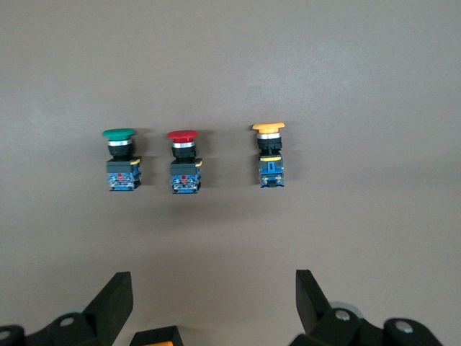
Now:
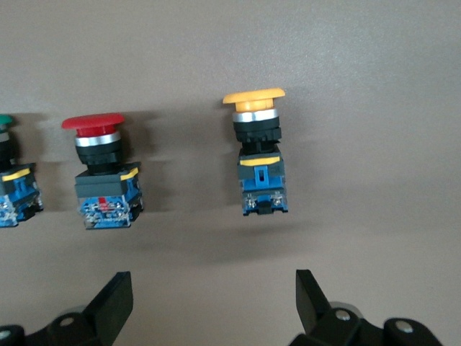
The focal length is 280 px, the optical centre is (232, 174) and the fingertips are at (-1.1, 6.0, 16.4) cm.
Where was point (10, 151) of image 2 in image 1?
[131, 149]
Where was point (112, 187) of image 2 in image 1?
[190, 170]
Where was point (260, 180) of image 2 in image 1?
[270, 169]
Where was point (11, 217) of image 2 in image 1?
[131, 185]
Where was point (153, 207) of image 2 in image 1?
[206, 185]
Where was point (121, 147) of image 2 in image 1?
[195, 149]
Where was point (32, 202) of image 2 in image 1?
[137, 178]
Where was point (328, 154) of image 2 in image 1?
[307, 157]
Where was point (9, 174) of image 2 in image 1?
[133, 161]
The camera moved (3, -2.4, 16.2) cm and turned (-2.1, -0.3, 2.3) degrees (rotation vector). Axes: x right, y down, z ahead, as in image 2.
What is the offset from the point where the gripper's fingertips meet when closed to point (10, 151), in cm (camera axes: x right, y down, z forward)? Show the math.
Match in image 1: (131, 149)
Lens distortion: small
Without the rotation = (131, 149) rotated by (2.1, 0.3, -2.3) degrees = (131, 143)
Parallax in x = 131 − 10 = 121 px
Pixels from centre = 131 − 232 = -101 px
Depth = (focal length × move right − pixels from centre × move ahead) ÷ parallax = (280 × 3 − (-101) × 16.2) ÷ 121 = (840 − (-1636.2)) ÷ 121 = 2476.2 ÷ 121 = 20.5 cm
Right of the camera ≈ -16.5 cm
Down from the camera ≈ -1.7 cm
Offset = (right, down, depth) − fingertips = (-16.5, -1.7, 20.5) − (-1.1, 6.0, 16.4) = (-15.4, -7.7, 4.1) cm
Is that point where the fingertips would close? no
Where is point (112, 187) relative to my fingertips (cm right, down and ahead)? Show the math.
Match in image 1: (190, 170)
Lens distortion: small
Without the rotation = (190, 170) rotated by (2.1, 0.3, -2.3) degrees = (191, 161)
Parallax in x = 191 − 112 = 79 px
Pixels from centre = 191 − 232 = -41 px
Depth = (focal length × move right − pixels from centre × move ahead) ÷ parallax = (280 × 3 − (-41) × 16.2) ÷ 79 = (840 − (-664.2)) ÷ 79 = 1504.2 ÷ 79 = 19.0 cm
Right of the camera = (x − centre x) × depth ÷ focal length = (112 − 232) × 19.0 ÷ 280 = -8.1 cm
Down from the camera = (y − centre y) × depth ÷ focal length = (187 − 174) × 19.0 ÷ 280 = 0.9 cm
Offset = (right, down, depth) − fingertips = (-8.1, 0.9, 19.0) − (-1.1, 6.0, 16.4) = (-7.0, -5.1, 2.6) cm
Is that point where the fingertips would close? no
